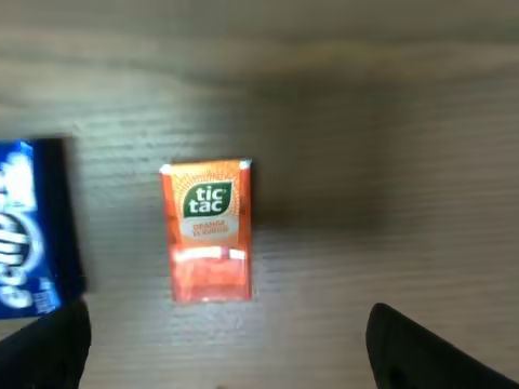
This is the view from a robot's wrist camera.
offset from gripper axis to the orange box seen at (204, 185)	12 millimeters to the left and 9 millimeters up
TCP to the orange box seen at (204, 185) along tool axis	72 millimeters
